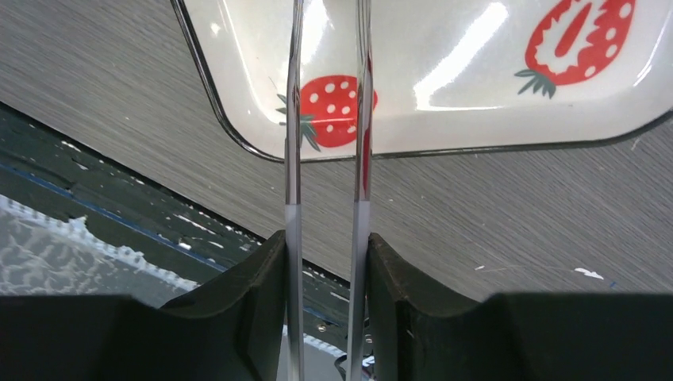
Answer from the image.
The side-to-side move that centers the gripper on the strawberry tray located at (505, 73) is ten centimetres to the right.
The approach-axis offset between the TCP and the strawberry tray is nine centimetres.
